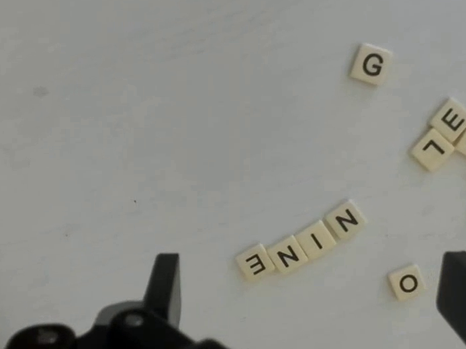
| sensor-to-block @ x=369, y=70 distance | 26 centimetres |
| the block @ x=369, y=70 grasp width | 2 centimetres |
